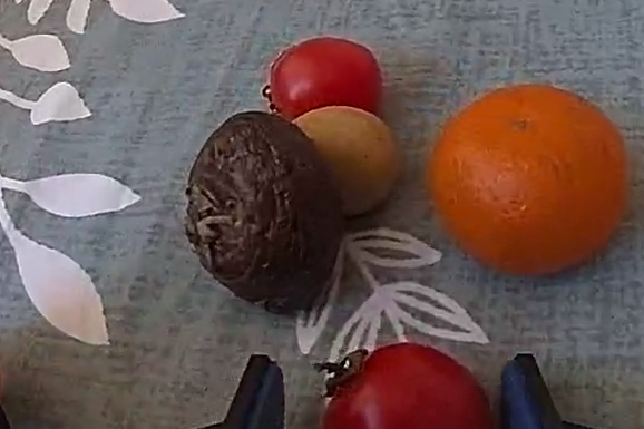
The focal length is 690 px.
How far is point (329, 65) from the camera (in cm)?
16.0
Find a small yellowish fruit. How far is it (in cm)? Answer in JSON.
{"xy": [352, 140], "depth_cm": 14.6}
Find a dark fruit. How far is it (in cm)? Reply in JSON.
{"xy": [266, 211], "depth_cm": 12.7}
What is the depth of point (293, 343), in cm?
14.1
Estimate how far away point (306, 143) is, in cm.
13.2
